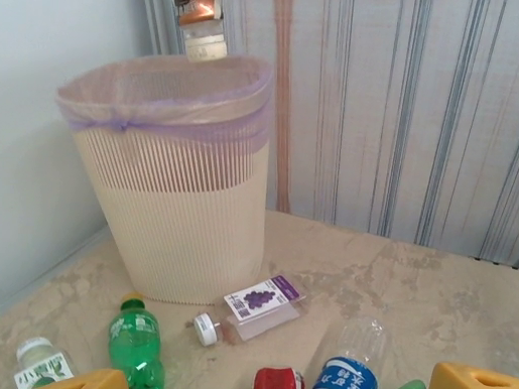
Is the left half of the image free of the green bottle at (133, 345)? no
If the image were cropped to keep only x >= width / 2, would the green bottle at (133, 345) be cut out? yes
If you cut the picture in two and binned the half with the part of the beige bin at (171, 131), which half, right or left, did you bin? left
